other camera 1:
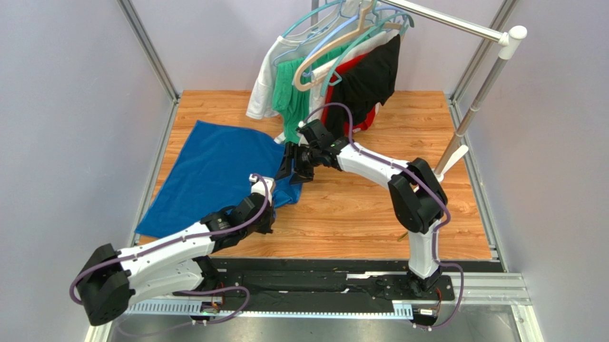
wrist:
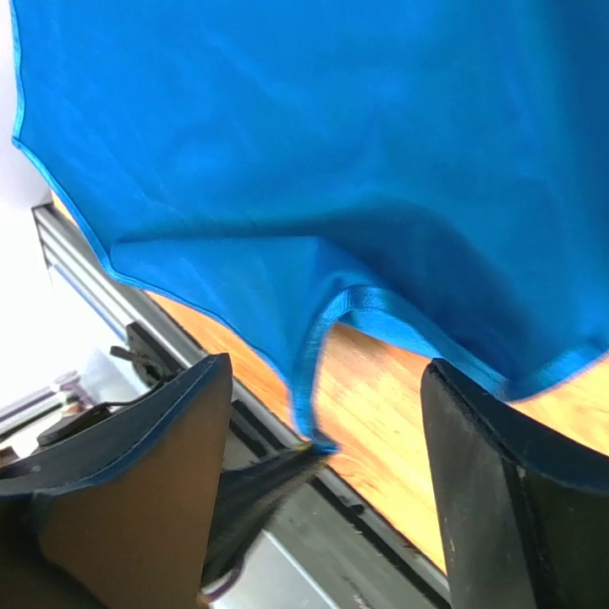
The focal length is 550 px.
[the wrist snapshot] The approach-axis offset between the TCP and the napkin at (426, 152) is 3.8 inches.
